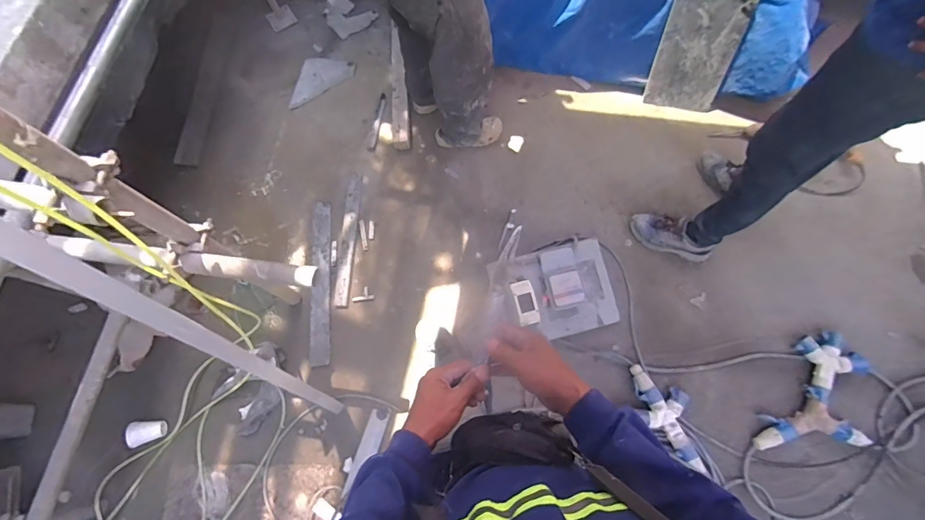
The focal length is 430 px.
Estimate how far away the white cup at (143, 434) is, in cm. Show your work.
Endpoints: (124, 439), (167, 422)
True span ~ 15.0 cm
Span in pixels = sqrt((167 - 124)**2 + (439 - 422)**2) = 46 px
Depth = focal length * true span / span in pixels = 430 * 15.0 / 46 = 140.2 cm
